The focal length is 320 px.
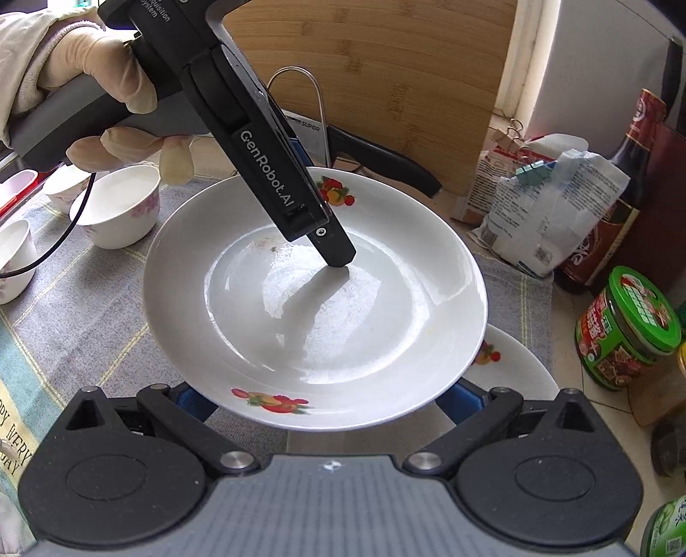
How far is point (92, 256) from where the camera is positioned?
276 millimetres

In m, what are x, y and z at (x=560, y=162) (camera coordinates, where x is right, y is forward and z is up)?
(0.213, 0.222, 0.123)

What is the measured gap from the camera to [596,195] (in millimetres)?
208

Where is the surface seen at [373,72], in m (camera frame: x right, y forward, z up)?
(0.043, 0.269, 0.228)

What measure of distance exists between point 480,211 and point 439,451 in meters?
0.331

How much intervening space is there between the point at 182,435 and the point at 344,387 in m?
0.074

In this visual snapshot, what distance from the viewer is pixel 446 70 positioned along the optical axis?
0.242 meters

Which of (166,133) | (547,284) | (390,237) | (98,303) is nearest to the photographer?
(166,133)

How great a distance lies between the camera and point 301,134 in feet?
1.036

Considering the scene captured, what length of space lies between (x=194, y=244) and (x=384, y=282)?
0.101 meters

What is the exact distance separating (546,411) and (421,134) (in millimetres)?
291

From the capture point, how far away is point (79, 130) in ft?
0.366

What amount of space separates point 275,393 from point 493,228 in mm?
287

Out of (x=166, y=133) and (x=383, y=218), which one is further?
(x=383, y=218)

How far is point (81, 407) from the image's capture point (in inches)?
2.58

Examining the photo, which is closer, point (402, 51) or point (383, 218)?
point (383, 218)

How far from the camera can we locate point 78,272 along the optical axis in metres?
0.260

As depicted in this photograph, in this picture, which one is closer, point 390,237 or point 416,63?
point 390,237

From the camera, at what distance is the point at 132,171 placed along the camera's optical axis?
0.976ft

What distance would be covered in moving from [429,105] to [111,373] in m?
0.371

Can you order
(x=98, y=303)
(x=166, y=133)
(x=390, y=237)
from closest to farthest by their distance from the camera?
(x=166, y=133) → (x=390, y=237) → (x=98, y=303)

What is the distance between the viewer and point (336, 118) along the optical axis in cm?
30.4

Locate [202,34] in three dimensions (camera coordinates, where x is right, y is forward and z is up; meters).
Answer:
(-0.046, 0.078, 0.092)
